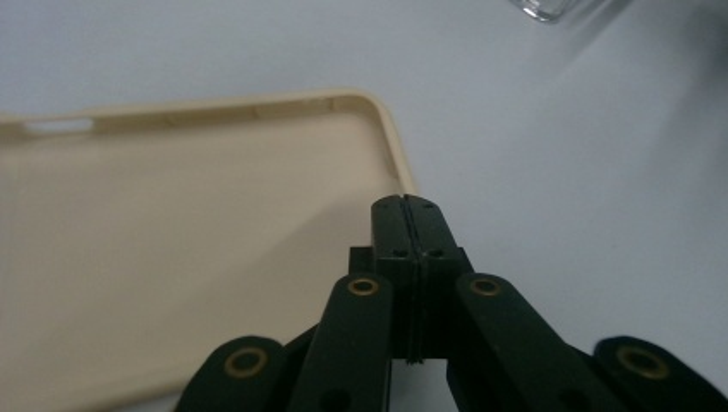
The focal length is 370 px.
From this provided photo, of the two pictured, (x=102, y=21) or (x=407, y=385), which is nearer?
(x=407, y=385)

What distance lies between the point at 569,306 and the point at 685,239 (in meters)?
0.062

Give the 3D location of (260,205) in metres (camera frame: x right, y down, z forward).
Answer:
(-0.031, 0.000, 0.111)

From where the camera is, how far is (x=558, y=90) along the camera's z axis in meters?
0.163

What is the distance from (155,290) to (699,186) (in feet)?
0.667

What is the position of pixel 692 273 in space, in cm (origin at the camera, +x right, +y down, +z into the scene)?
(11.7, 2.4, 13.2)

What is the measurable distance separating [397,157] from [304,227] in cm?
3.8

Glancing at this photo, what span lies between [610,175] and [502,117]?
4.8 cm

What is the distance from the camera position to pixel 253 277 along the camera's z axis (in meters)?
0.103

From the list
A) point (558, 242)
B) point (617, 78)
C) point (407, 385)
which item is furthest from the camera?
point (617, 78)

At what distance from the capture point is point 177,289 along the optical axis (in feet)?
0.323

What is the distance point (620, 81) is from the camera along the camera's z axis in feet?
0.570

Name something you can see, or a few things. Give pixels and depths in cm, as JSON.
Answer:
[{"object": "case", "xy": [172, 249], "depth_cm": 10.2}]

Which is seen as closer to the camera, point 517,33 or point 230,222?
point 230,222

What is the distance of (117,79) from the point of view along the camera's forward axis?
0.415 ft

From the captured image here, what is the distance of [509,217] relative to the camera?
12.9cm

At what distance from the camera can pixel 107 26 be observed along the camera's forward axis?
0.446ft

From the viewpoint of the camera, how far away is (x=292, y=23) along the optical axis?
0.153 meters
